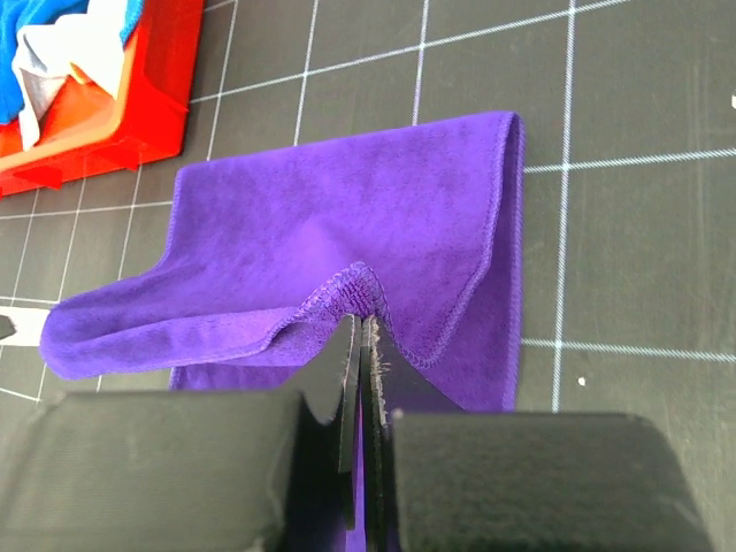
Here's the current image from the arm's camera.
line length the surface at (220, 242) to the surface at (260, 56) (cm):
18.5
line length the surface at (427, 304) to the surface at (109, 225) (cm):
38.5
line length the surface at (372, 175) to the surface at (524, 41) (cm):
13.7
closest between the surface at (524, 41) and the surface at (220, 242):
surface at (524, 41)
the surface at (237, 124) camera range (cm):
42.2
